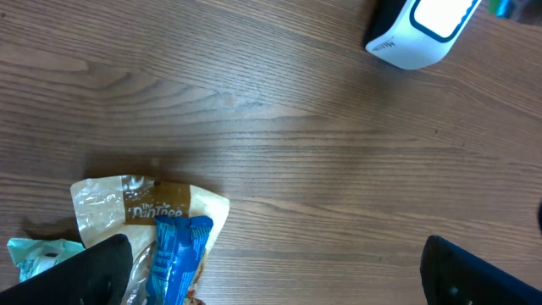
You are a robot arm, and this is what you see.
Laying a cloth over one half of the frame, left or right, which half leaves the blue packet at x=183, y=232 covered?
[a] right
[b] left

b

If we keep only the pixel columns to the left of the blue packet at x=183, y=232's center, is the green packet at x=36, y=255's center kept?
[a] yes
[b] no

a

